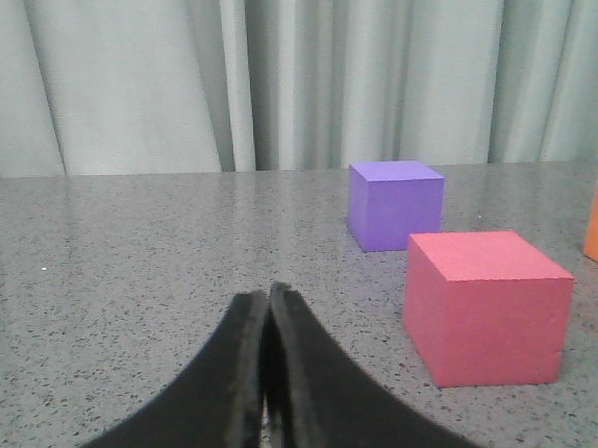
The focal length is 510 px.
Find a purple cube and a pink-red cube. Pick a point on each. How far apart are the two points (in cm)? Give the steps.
Purple cube: at (395, 203), depth ≈ 39.9 cm
Pink-red cube: at (488, 300), depth ≈ 23.9 cm
Gap across the image ≈ 4.6 cm
Depth gap = 39.9 − 23.9 = 16.0 cm
Straight-line distance = √(gap across the image² + depth gap²) = √(4.6² + 16.0²) = 16.6 cm
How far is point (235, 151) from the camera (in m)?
0.666
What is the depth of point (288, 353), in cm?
8.9
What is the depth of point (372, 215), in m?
0.401
